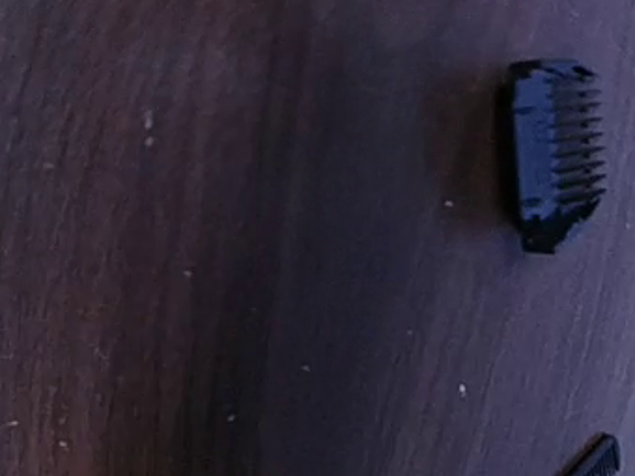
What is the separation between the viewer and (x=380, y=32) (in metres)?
0.148

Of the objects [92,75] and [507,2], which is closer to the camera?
[92,75]

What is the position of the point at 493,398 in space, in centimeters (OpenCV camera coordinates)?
(5.3, 5.0, 18.5)

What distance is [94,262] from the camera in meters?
0.124

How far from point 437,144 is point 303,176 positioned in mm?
40

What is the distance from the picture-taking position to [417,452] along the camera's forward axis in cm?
17.3

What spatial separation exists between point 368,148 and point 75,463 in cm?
9.9

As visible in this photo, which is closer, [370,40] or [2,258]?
[2,258]

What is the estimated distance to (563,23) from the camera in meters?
0.178

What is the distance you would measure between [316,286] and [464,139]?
57mm

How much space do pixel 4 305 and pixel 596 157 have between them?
0.573 feet

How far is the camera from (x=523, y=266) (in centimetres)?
18.3

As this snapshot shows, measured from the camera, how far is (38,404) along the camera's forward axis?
0.397ft

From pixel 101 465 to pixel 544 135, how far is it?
14.0cm

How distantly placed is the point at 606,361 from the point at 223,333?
148mm

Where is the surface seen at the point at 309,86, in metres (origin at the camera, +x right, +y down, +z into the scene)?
(-0.002, -0.034, 0.141)

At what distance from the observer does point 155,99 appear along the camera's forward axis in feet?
0.411

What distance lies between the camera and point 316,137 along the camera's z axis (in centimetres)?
14.4

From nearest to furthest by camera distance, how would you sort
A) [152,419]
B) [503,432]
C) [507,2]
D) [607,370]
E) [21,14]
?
1. [21,14]
2. [152,419]
3. [507,2]
4. [503,432]
5. [607,370]

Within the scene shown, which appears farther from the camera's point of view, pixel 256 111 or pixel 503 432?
pixel 503 432

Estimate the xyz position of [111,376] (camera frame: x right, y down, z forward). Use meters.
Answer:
(-0.044, 0.029, 0.128)

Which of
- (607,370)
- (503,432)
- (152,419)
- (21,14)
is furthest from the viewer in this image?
(607,370)

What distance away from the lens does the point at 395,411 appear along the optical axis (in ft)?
0.545
